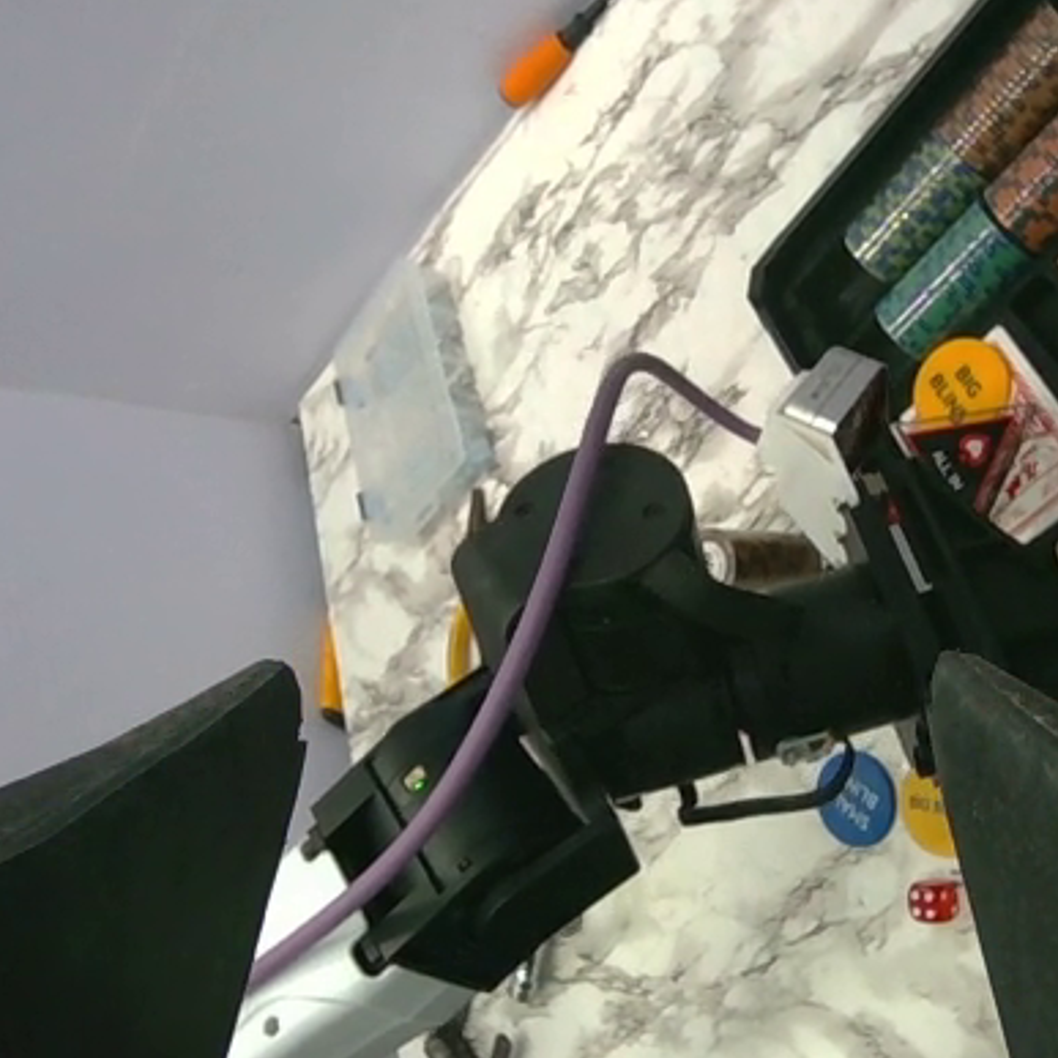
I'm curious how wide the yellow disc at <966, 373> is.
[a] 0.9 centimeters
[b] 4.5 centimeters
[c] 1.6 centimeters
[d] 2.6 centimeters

[b]

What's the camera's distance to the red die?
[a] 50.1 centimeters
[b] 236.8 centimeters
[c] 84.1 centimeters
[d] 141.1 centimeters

[a]

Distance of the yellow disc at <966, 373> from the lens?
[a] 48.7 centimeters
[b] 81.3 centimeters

[a]

